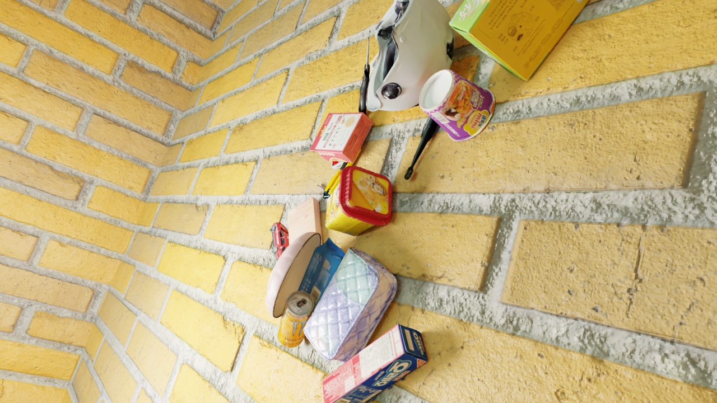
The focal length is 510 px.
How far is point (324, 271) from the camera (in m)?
1.029
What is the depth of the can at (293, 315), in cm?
104.7
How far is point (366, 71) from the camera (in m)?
1.169
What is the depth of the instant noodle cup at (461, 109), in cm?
92.5
